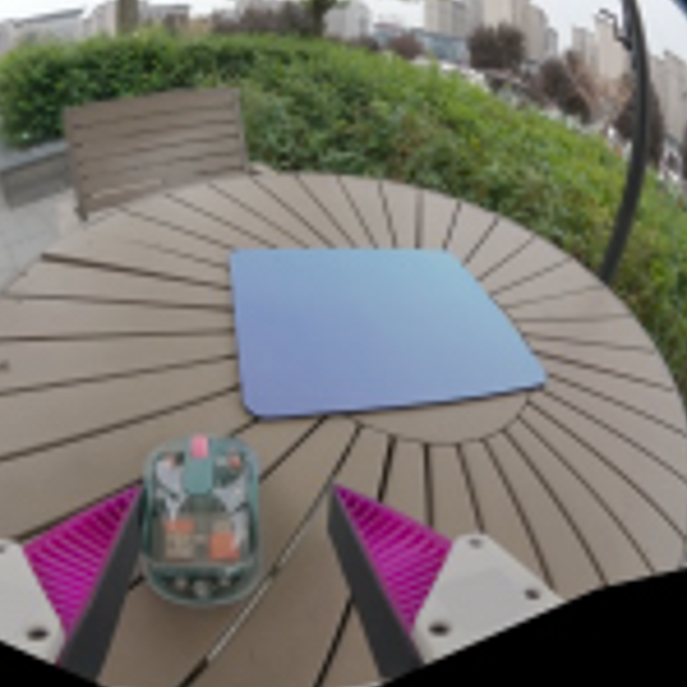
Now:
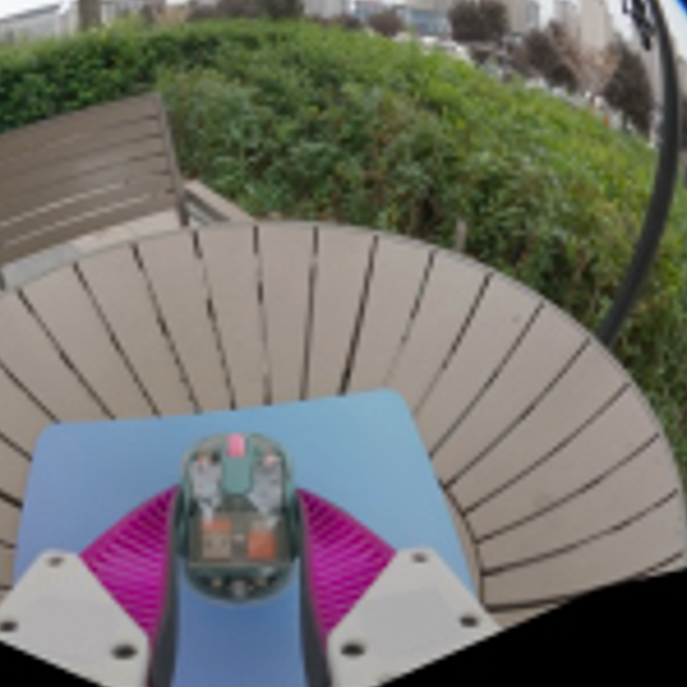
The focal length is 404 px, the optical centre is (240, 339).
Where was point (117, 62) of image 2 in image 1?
[157, 66]
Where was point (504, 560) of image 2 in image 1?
[531, 336]
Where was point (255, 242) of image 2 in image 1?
[337, 185]
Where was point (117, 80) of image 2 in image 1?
[156, 83]
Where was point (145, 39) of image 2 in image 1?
[182, 47]
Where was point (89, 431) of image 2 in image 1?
[261, 253]
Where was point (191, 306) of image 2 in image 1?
[306, 209]
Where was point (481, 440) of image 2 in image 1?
[501, 284]
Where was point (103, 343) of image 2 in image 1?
[251, 220]
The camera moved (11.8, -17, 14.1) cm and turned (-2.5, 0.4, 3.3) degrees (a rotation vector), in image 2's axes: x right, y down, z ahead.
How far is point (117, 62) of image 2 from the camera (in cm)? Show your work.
Same point in image 1: (157, 66)
Lens distortion: too large to triangulate
Estimated depth ≈ 255.4 cm
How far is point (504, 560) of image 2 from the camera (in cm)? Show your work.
Same point in image 1: (531, 336)
Lens distortion: too large to triangulate
Estimated depth ≈ 17.9 cm
